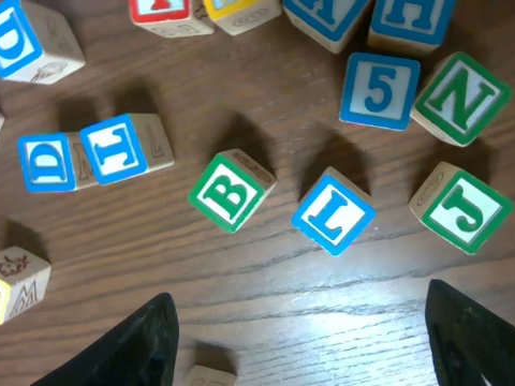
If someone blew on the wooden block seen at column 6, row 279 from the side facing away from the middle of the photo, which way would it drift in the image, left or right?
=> right
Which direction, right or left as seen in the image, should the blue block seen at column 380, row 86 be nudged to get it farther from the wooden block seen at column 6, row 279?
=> right
